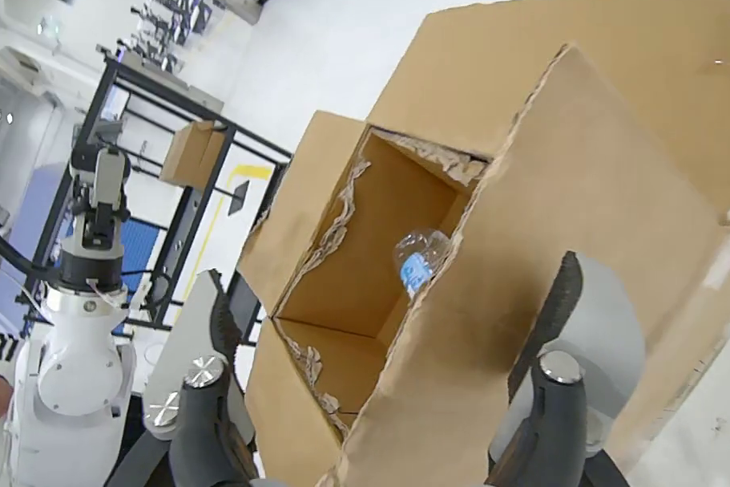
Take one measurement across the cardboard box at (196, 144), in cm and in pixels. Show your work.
True size ≈ 23.5 cm
Edge pixels: (181, 185), (205, 121)
Size in pixels = √((205 − 181)² + (185 − 121)²) = 68 px
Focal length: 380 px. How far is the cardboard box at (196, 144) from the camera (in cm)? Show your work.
Depth = focal length × true size ÷ size in pixels = 380 × 23.5 ÷ 68 = 131.3 cm
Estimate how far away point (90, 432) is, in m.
0.392
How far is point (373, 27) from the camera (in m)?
2.201
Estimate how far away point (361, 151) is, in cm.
38.1
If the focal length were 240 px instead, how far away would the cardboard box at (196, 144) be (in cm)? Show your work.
Depth = focal length × true size ÷ size in pixels = 240 × 23.5 ÷ 68 = 82.9 cm
